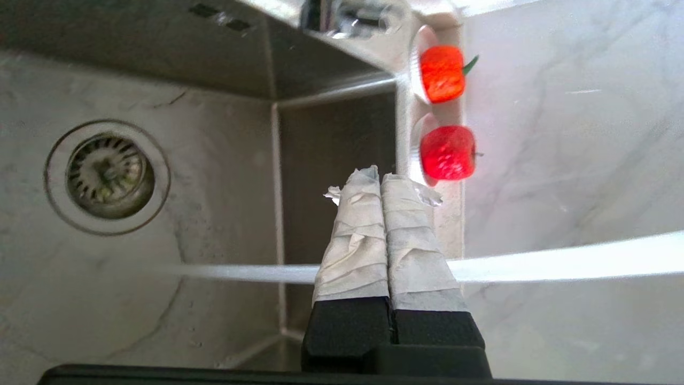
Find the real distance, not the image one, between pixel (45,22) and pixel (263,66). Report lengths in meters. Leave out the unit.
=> 0.179
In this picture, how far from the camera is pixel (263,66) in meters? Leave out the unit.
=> 0.372
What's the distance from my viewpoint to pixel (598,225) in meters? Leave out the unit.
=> 0.479
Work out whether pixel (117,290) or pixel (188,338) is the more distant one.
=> pixel (188,338)
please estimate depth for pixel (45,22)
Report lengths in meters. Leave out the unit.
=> 0.248
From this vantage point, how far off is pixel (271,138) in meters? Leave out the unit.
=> 0.529
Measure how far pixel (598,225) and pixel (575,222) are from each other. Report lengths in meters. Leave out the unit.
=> 0.027
